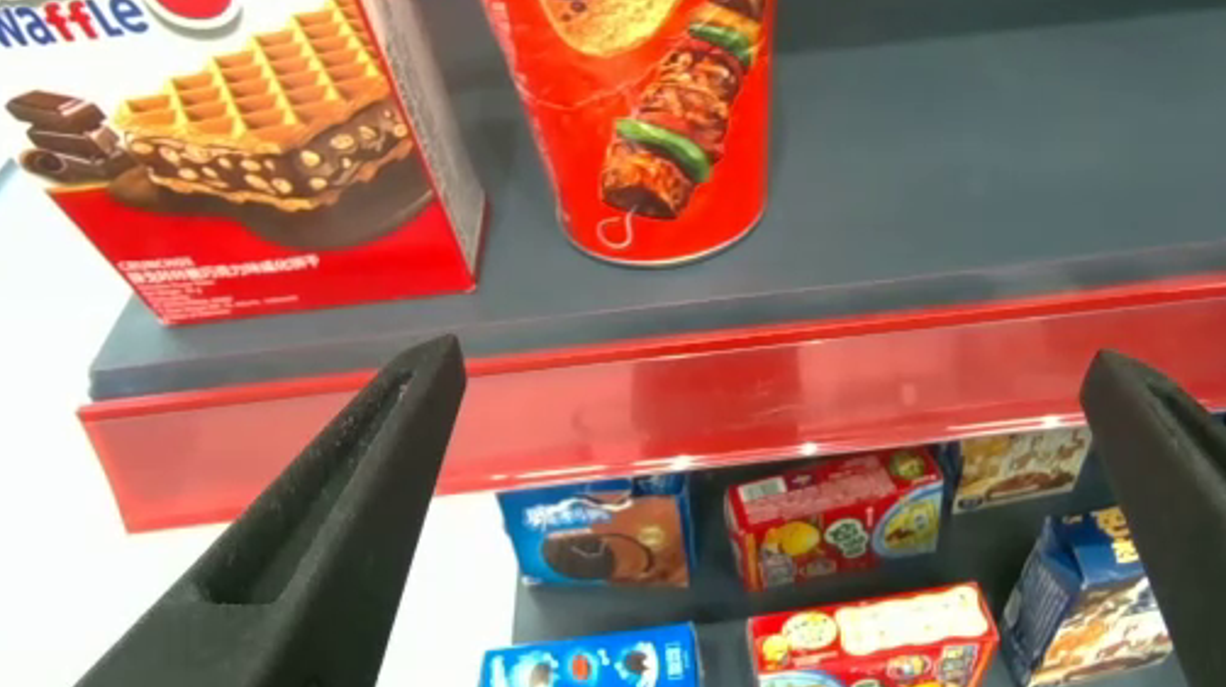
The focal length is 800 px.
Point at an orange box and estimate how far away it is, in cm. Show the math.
Position in the image: (864, 654)
Endpoints: (755, 673), (996, 634)
Apparent size = sqrt((996 - 755)^2 + (673 - 634)^2) = 244 px
Physical size: about 14.0 cm
Distance from the camera = focal length * physical size / apparent size = 800 * 14.0 / 244 = 45.9 cm
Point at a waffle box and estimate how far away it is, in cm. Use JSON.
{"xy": [230, 118], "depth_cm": 19.5}
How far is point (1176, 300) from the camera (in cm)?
20.9
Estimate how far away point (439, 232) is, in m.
0.221
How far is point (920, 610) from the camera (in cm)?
46.5
